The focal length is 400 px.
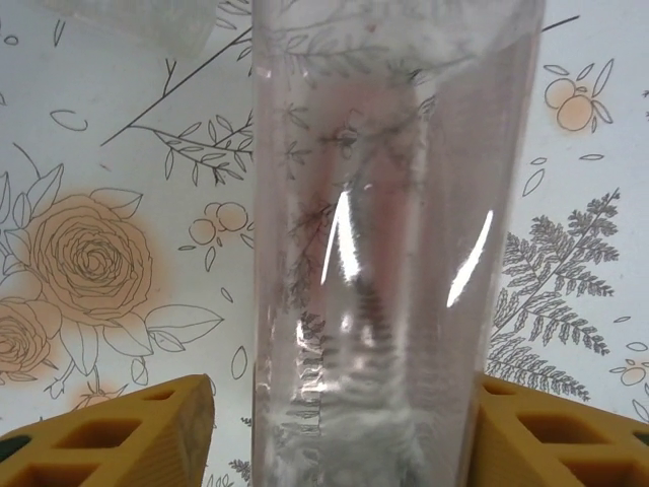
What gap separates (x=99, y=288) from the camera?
0.422 ft

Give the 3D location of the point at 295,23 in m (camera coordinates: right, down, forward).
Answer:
(-0.007, -0.061, 0.110)

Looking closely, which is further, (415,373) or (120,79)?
(415,373)

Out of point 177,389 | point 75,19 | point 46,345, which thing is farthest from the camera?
point 46,345

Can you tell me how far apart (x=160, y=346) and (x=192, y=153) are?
0.213 feet

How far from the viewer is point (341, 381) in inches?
5.37

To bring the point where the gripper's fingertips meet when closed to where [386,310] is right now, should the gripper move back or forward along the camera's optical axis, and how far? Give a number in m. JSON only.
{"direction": "forward", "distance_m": 0.037}

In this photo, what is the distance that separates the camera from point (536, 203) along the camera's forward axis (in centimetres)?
12.1

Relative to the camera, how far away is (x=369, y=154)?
0.385ft

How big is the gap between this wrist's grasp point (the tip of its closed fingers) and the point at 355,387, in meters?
0.047

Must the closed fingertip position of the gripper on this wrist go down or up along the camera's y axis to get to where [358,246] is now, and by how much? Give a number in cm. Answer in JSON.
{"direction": "up", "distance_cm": 3.4}

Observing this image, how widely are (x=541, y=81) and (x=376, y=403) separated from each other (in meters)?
0.113

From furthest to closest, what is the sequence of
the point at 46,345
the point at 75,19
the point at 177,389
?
the point at 46,345
the point at 75,19
the point at 177,389

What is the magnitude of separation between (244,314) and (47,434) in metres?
0.069

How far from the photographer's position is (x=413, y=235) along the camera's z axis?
0.406ft

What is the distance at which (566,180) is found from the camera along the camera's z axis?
119 millimetres

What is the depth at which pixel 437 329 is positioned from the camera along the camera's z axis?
0.131 meters

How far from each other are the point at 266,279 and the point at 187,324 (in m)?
0.031

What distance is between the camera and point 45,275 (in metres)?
0.128

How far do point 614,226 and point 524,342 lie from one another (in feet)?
0.149

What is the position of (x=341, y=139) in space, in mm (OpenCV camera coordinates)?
(6, -30, 116)

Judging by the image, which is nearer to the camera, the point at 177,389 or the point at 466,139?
the point at 177,389

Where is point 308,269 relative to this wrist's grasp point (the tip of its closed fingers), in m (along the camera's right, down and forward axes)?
(-0.005, -0.027, 0.033)

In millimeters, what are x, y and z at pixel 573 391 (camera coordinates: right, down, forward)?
(87, 51, 136)

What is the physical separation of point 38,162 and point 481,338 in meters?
0.150

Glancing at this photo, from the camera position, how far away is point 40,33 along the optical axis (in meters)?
0.111
